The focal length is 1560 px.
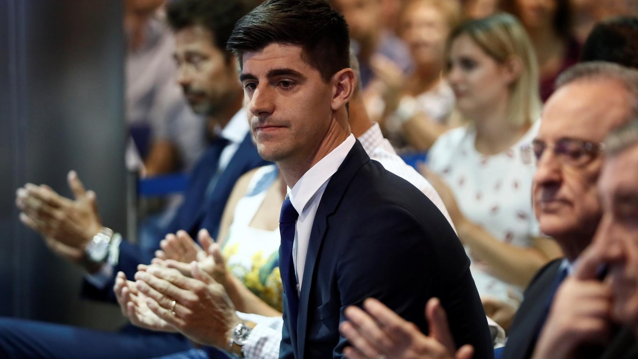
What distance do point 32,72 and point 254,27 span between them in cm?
278

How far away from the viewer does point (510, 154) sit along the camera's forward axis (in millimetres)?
5658

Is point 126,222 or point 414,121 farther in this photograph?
point 414,121

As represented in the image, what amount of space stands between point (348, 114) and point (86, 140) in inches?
107

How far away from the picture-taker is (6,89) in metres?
5.75

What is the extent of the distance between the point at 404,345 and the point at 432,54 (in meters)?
6.59

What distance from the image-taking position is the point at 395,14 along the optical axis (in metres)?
10.5

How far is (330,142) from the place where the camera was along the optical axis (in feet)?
10.9

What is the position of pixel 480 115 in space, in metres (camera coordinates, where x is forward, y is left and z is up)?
(5.97, -0.62, 0.25)

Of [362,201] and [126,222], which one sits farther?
[126,222]

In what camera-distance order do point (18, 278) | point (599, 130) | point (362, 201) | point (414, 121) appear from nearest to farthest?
point (599, 130)
point (362, 201)
point (18, 278)
point (414, 121)

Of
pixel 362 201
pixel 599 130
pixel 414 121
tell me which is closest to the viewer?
pixel 599 130

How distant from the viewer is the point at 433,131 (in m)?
8.06

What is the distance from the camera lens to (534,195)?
2.69 metres

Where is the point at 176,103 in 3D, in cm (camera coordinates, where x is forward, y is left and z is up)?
(920, 84, 45)

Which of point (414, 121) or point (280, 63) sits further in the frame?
point (414, 121)

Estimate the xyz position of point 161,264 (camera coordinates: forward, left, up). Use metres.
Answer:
(3.95, 0.40, -0.21)

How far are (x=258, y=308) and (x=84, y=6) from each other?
7.50 ft

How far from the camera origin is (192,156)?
9.09 metres

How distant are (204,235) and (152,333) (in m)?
1.19

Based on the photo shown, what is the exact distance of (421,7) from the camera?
9.28 m

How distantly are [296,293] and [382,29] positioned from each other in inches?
281

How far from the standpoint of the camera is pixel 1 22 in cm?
576
